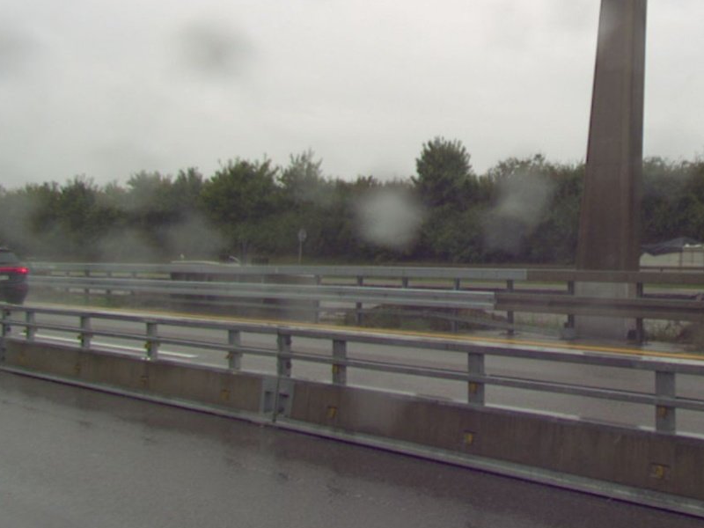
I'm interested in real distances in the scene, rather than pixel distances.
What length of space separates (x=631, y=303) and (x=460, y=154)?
40.7 m

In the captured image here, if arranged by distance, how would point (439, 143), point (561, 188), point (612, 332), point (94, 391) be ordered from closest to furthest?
point (94, 391) < point (612, 332) < point (561, 188) < point (439, 143)

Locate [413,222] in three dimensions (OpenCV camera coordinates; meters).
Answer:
(3.75, -2.44, 52.92)

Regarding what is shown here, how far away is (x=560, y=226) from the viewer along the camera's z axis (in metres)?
43.5

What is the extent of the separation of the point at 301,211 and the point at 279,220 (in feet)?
10.2

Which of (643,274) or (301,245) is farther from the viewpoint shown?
(301,245)

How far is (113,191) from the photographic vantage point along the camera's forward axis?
82.1 m

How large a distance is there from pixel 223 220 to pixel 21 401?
186 feet

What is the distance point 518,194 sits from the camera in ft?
156

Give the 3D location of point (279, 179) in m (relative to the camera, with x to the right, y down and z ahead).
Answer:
(-5.01, -5.92, 63.85)

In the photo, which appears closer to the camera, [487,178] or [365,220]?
[487,178]

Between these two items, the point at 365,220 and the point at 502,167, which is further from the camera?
the point at 365,220

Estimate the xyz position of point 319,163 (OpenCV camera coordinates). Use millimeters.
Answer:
(-2222, -7012, 63257)

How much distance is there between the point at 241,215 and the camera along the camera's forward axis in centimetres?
6540

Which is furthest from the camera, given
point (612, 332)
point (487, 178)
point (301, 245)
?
point (301, 245)

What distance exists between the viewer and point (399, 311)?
1750 centimetres

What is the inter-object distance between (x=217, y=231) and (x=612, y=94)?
54045mm

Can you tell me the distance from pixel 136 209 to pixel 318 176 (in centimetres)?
1906

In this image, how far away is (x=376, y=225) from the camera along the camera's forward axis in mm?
54679

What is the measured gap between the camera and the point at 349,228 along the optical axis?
5516 centimetres

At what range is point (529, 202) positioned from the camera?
4773 cm

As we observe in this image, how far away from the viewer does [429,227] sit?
51.2m

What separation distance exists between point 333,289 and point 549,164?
3193 cm
